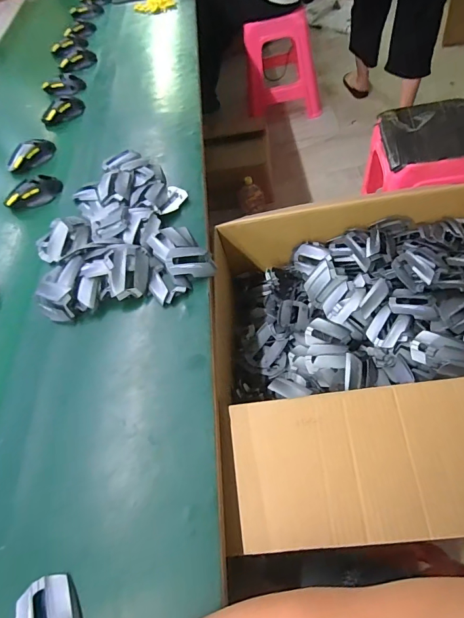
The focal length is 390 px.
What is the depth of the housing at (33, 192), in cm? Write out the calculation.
Endpoints: (3, 203), (62, 183)
True size ≈ 12.9 cm
Apparent size = √((62 − 3)² + (203 − 183)²) = 62 px
Depth = focal length × true size ÷ apparent size = 390 × 12.9 ÷ 62 = 81.1 cm
